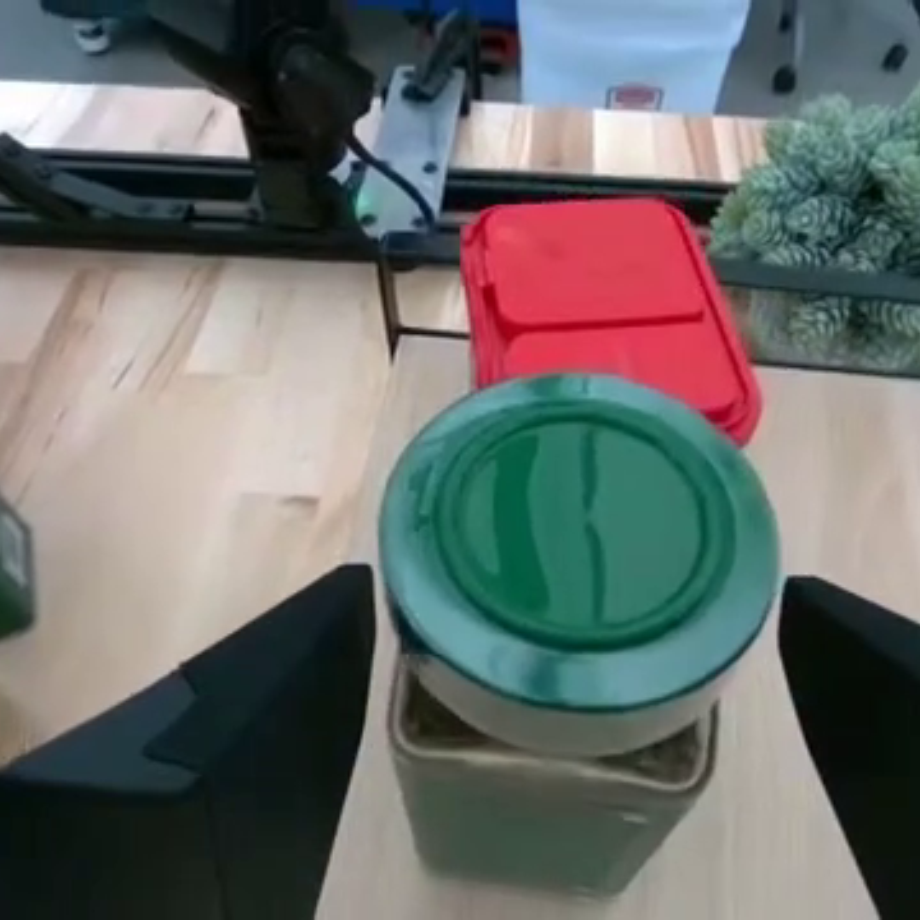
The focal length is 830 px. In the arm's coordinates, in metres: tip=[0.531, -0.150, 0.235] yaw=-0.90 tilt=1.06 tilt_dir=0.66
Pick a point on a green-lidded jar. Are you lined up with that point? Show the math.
Green-lidded jar: at (583, 540)
Going straight down, the gripper lands at: (583, 605)
Offset right in the image ≈ -0.002 m
Offset up in the image ≈ -0.004 m
Image right, in the arm's axes = (cos(yaw), sin(yaw)) = (cos(-0.90), sin(-0.90)) = (0.622, -0.783)
Image up, in the arm's axes = (-sin(yaw), cos(yaw)) = (0.783, 0.622)
Move = offset right * image right + offset up * image up = -0.002 * (0.622, -0.783) + (-0.004) * (0.783, 0.622) = (-0.004, -0.001) m
Target = tip + move = (0.531, -0.150) + (-0.004, -0.001) = (0.527, -0.151) m
Length of the move = sqrt((-0.004)^2 + (-0.001)^2) = 0.004 m
Lined up (within 0.02 m)? 0.004 < 0.02, so yes
